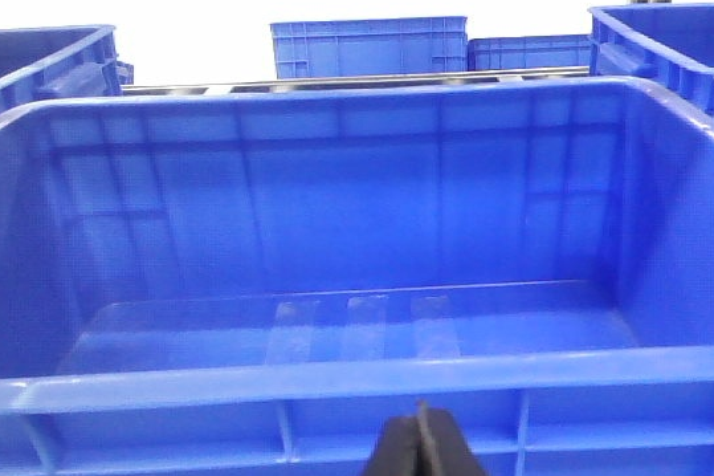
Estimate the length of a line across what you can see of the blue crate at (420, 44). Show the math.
True size ~ 33.2 cm
Edges: (275, 51), (466, 43)
Size in the image = sqrt((466 - 275)**2 + (51 - 43)**2) = 191 px
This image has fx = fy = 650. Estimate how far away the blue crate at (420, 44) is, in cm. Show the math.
Depth = focal length * true size / size in the image = 650 * 33.2 / 191 = 113.0 cm
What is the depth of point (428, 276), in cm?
48.3
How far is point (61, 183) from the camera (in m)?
0.436
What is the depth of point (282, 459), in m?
0.183
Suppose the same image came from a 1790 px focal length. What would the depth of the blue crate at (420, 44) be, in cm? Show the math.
Depth = focal length * true size / size in the image = 1790 * 33.2 / 191 = 311.1 cm
